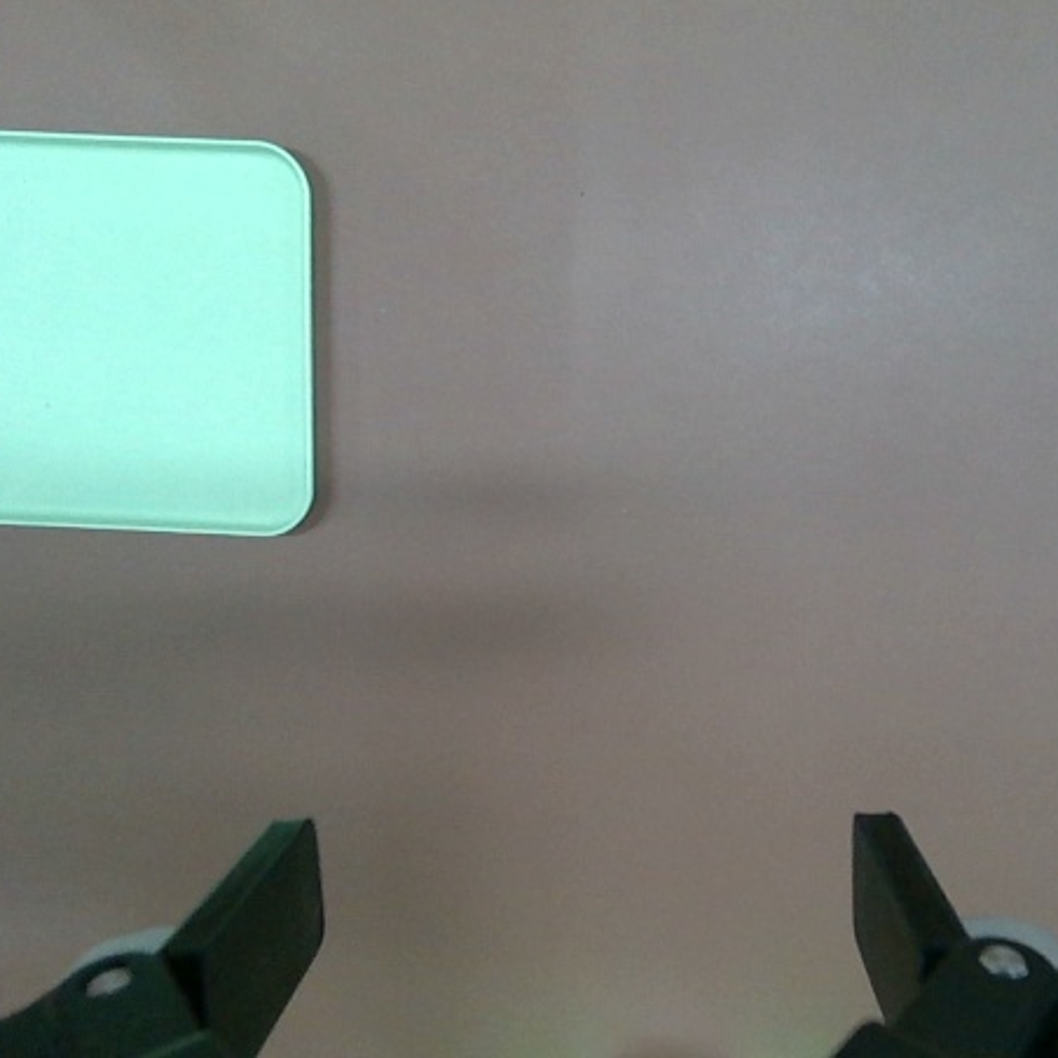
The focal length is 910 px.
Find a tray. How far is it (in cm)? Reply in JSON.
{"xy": [104, 296], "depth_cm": 61.6}
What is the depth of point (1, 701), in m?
0.66
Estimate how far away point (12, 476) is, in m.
0.63
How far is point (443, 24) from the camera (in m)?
0.59
